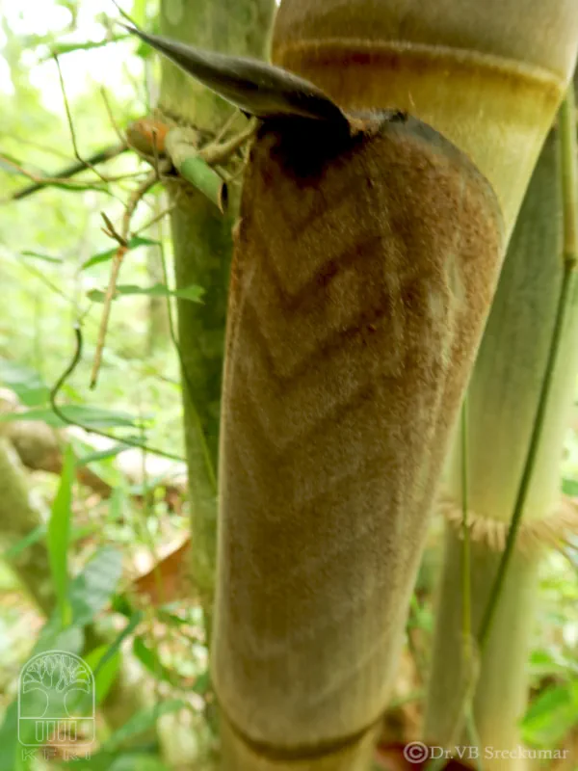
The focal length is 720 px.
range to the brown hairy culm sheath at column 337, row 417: 29.2 cm
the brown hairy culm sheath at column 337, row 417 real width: 9.3 cm
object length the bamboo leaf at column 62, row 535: 12.0 cm
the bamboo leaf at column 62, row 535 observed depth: 47.8 cm
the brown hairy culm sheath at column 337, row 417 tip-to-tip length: 27.2 cm
